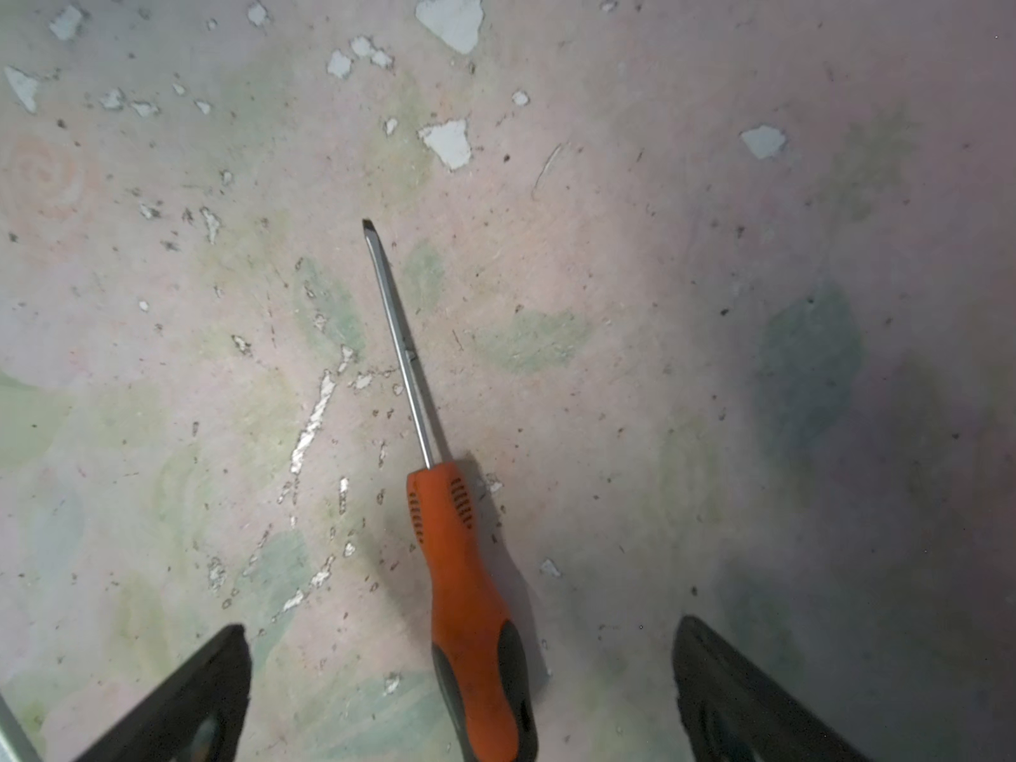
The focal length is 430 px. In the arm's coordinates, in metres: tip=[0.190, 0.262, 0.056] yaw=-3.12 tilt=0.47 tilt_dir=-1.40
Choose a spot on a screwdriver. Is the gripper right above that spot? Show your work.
Screwdriver: pixel (462, 580)
Where the gripper would land: (452, 584)
Gap right in the image: about 0.002 m
Gap up in the image: about 0.001 m
Image right, in the arm's axes = (cos(yaw), sin(yaw)) = (cos(-3.12), sin(-3.12)) = (-1.000, -0.022)
Image up, in the arm's axes = (-sin(yaw), cos(yaw)) = (0.022, -1.000)
Move = gap right * image right + gap up * image up = 0.002 * (-1.000, -0.022) + 0.001 * (0.022, -1.000) = (-0.002, -0.001) m
Target = tip + move = (0.190, 0.262) + (-0.002, -0.001) = (0.188, 0.261) m
Length of the move = sqrt((-0.002)^2 + (-0.001)^2) = 0.002 m
Lined up (within 0.02 m)? 0.002 < 0.02, so yes
